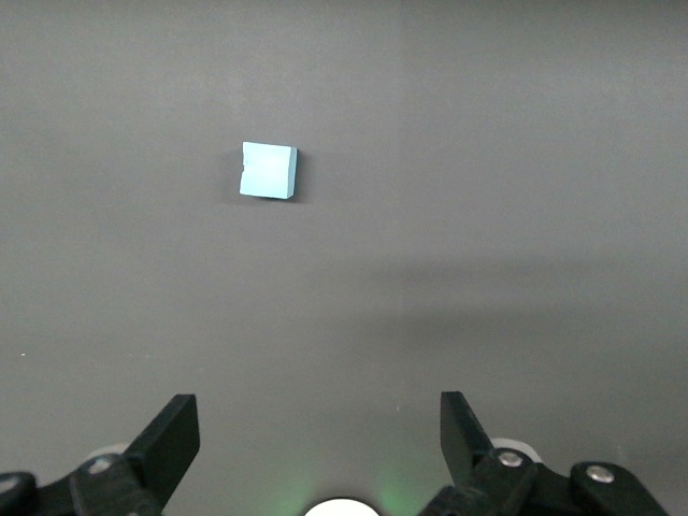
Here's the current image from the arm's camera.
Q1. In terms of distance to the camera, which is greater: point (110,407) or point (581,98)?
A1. point (110,407)

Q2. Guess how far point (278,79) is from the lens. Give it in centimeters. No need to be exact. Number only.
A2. 53

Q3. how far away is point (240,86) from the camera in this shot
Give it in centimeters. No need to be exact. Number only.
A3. 53

